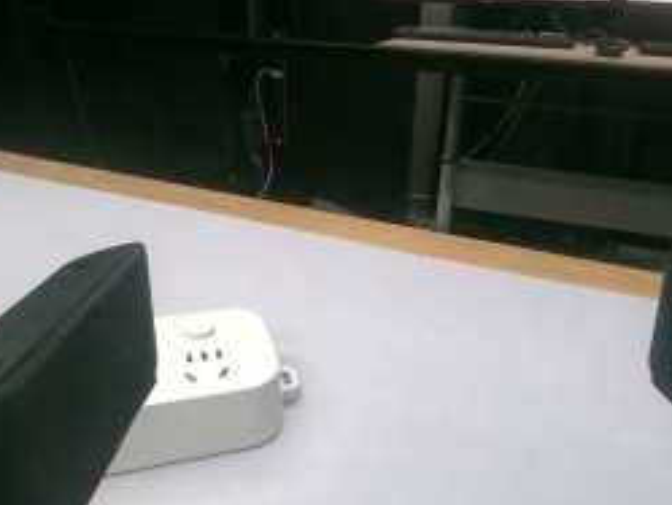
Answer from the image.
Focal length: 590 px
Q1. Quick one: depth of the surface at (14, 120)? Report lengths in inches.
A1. 61.0

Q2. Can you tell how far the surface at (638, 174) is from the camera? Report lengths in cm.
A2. 207.6

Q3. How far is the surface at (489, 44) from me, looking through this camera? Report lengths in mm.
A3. 1455

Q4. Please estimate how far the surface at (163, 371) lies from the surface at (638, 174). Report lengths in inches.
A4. 86.0

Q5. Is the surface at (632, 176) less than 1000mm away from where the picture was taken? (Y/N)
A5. N

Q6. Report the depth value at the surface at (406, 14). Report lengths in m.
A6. 1.900

